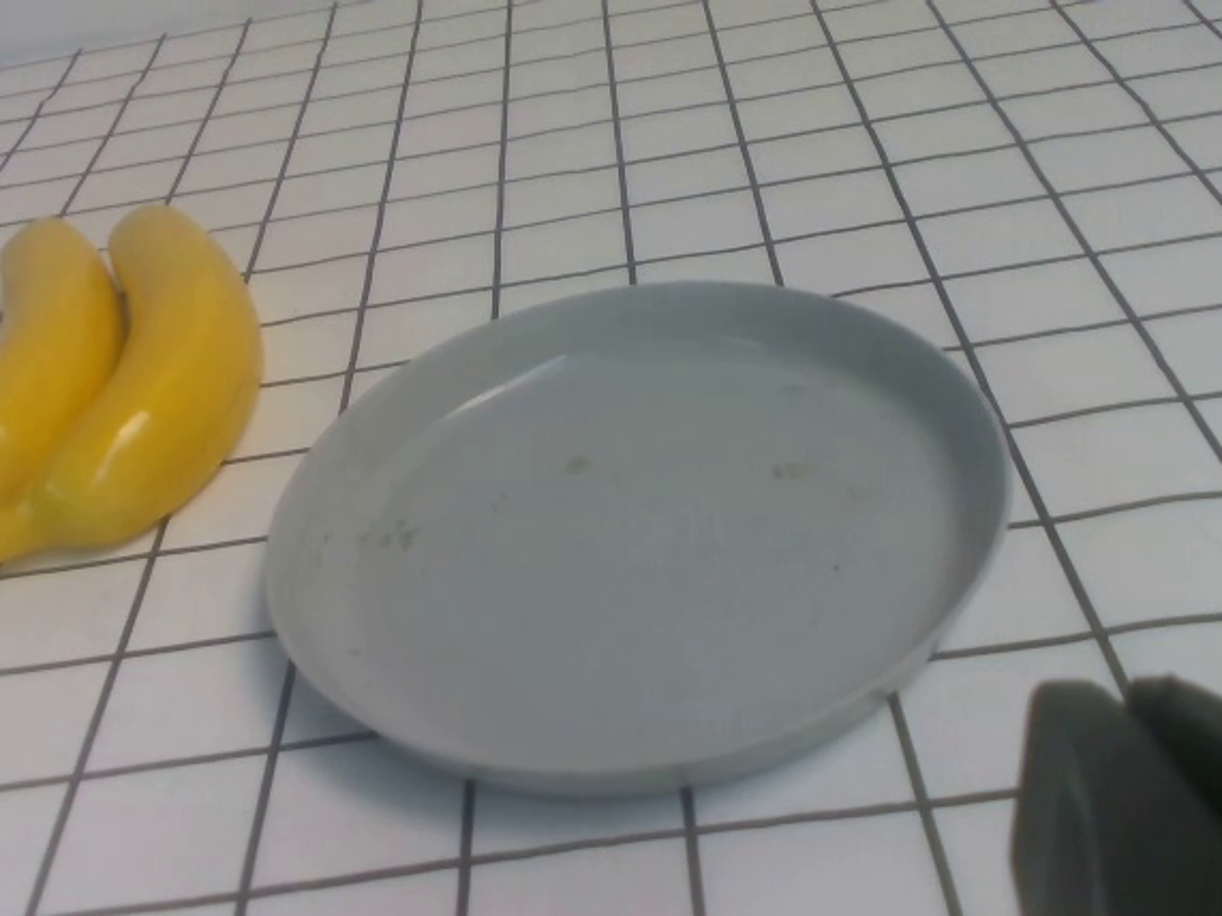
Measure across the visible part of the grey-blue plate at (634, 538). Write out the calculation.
Physical size: about 19.1 cm
Opposite edges: (264, 574), (1007, 503)
Apparent size = sqrt((1007 - 264)^2 + (574 - 503)^2) = 746 px
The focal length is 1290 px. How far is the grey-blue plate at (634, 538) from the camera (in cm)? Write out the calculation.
Depth = focal length * physical size / apparent size = 1290 * 19.1 / 746 = 33.0 cm
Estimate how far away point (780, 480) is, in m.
0.359
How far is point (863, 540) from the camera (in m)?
0.335
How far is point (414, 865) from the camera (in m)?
0.287
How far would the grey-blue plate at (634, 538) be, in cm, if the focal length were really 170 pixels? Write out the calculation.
Depth = focal length * physical size / apparent size = 170 * 19.1 / 746 = 4.4 cm
